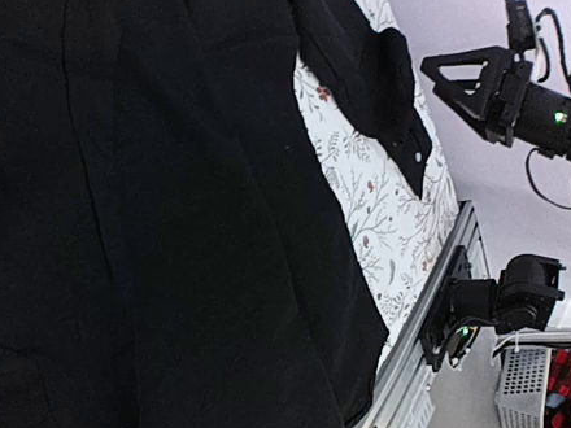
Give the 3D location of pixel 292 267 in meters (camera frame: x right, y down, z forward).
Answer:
(0.005, 0.038, 0.310)

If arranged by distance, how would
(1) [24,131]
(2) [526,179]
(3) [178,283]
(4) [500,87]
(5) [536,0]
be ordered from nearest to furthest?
(1) [24,131], (3) [178,283], (4) [500,87], (5) [536,0], (2) [526,179]

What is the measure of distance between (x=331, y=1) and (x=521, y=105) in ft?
0.689

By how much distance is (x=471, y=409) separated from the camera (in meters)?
0.630

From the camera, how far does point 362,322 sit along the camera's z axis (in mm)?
381

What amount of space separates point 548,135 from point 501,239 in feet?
1.300

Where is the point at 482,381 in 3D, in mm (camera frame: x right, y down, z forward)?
(344, 285, 678)

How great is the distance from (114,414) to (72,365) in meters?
0.035

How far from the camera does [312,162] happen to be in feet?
1.146

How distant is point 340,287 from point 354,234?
0.210 feet

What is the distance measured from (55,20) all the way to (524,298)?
51.7 cm

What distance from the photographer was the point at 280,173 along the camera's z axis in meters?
0.314

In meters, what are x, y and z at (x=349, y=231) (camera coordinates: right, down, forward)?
(0.057, 0.015, 0.389)

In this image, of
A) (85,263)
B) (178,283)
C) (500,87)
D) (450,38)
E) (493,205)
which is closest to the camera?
(85,263)

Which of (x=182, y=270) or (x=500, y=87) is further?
(x=500, y=87)

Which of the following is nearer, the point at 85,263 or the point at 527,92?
the point at 85,263

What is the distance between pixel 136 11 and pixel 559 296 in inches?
19.57

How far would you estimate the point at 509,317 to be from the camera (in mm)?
467

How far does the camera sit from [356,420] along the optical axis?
34.5cm

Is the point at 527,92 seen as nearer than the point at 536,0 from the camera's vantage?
Yes

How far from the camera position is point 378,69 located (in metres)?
0.454

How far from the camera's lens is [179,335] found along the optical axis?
0.229 meters

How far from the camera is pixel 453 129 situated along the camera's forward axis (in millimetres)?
641
